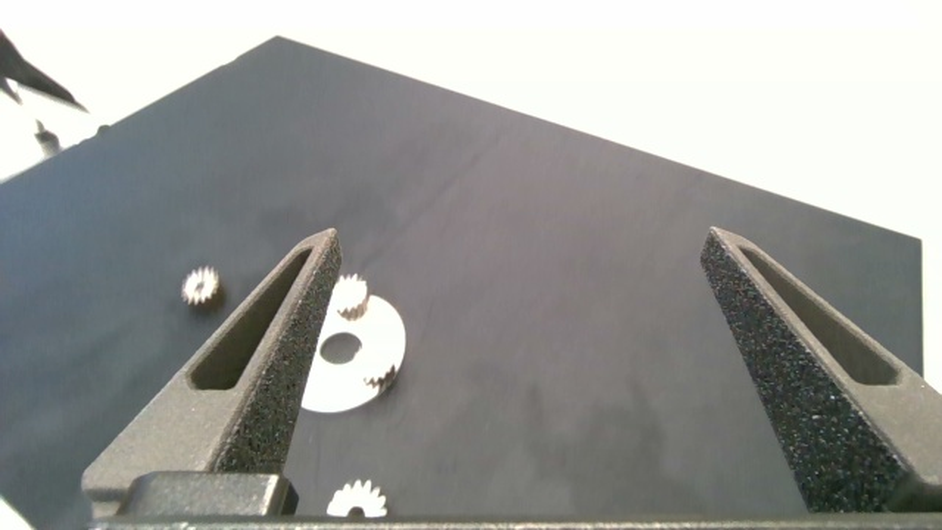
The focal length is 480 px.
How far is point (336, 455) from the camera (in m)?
0.458
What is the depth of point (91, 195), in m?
0.694
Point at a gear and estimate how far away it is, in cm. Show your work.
Location: (358, 498)
Edge pixels: (333, 499), (384, 499)
Span in pixels = 384 − 333 = 51 px
Physical span ≈ 4.6 cm
Depth = focal length × physical span ÷ span in pixels = 480 × 4.6 ÷ 51 = 43.3 cm
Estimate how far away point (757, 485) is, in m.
0.436
